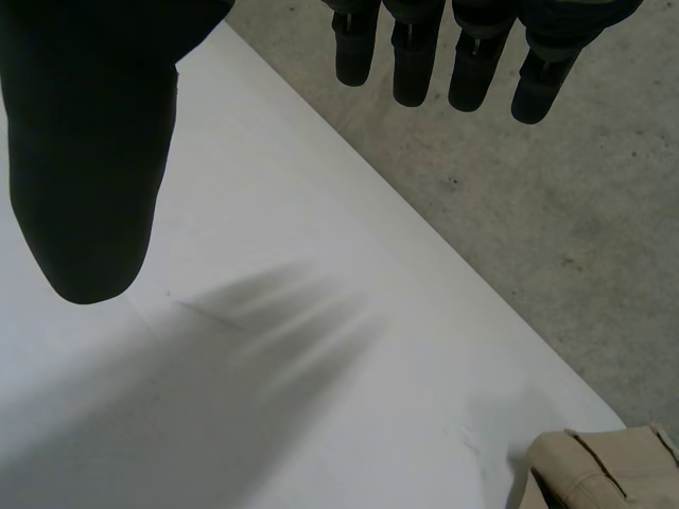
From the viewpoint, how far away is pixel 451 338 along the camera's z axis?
0.417m

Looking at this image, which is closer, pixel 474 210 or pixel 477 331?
pixel 477 331

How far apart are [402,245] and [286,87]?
39.1cm

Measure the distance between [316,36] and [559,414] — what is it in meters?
0.675

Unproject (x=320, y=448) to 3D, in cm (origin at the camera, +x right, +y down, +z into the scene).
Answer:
(-0.8, 10.4, 21.9)

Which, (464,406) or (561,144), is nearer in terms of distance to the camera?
(464,406)

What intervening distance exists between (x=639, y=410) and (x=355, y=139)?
0.597 metres

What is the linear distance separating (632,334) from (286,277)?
539mm

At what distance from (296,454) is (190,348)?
0.248 feet

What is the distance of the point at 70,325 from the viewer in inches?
7.16

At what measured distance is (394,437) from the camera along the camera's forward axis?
0.856 feet

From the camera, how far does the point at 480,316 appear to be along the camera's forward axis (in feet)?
1.707

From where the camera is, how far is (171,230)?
26.8 cm

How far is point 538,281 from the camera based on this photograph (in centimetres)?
62.8

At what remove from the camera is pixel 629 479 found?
30.1cm

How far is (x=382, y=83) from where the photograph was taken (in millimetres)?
685

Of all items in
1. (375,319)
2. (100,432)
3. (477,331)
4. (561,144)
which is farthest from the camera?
(561,144)

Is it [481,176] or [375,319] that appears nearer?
[375,319]

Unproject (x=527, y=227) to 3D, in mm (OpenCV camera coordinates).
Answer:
(287, -35, 622)

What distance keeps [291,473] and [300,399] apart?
0.043 meters

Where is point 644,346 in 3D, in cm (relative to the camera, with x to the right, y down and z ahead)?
(43.1, 13.3, 57.8)

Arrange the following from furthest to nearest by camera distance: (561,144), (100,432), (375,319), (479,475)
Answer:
(561,144) > (375,319) > (479,475) > (100,432)

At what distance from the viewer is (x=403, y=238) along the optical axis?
550 millimetres
